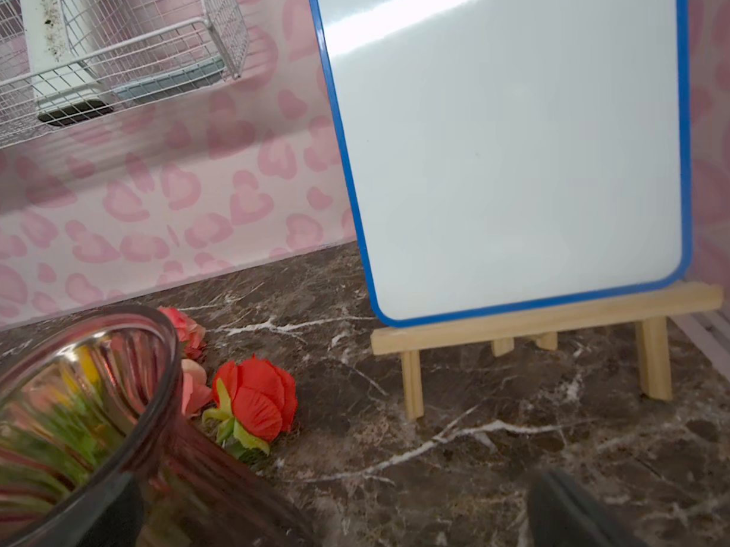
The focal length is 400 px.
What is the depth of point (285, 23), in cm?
46.0
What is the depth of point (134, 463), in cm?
12.6
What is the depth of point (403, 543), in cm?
27.7
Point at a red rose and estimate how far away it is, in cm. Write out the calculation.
Position in the image: (194, 331)
Opposite edges: (176, 308), (201, 356)
Size in pixels = √((201 − 176)² + (356 − 308)²) = 54 px
True size ≈ 6.2 cm
Distance = focal length × true size ÷ size in pixels = 400 × 6.2 ÷ 54 = 45.9 cm
